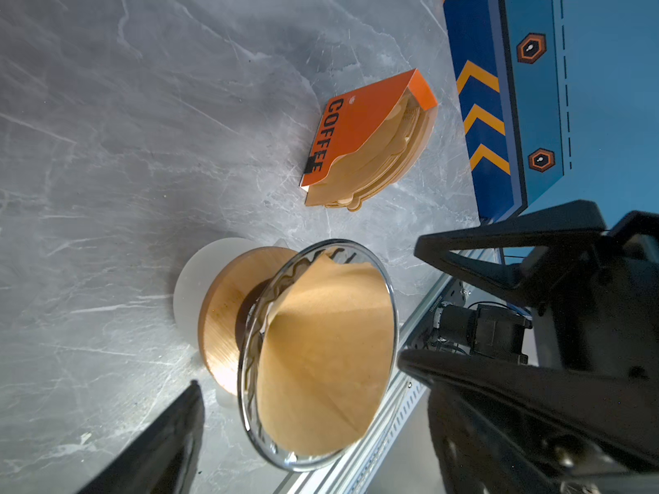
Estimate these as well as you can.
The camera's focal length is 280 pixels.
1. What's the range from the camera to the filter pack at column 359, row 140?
The filter pack at column 359, row 140 lies at roughly 27.0 centimeters from the camera.
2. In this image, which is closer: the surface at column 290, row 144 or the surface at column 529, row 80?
Between the surface at column 290, row 144 and the surface at column 529, row 80, the one closer to the camera is the surface at column 290, row 144.
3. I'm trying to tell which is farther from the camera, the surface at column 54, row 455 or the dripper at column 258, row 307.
Of the surface at column 54, row 455 and the dripper at column 258, row 307, the camera is farther from the surface at column 54, row 455.
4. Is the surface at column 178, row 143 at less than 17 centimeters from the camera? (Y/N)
N
